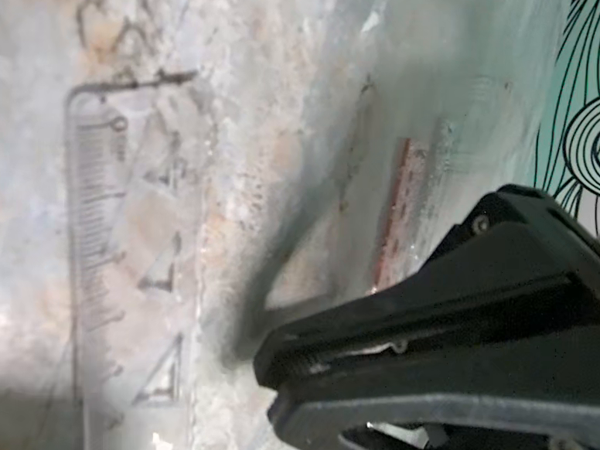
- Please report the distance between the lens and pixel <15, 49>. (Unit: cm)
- 5.8 centimetres
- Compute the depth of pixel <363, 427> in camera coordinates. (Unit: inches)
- 5.6 inches
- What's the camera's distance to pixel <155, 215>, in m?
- 0.089 metres
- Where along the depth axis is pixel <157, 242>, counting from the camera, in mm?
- 92 millimetres
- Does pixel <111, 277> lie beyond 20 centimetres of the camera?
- No
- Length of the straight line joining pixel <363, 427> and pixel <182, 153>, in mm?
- 87 millimetres
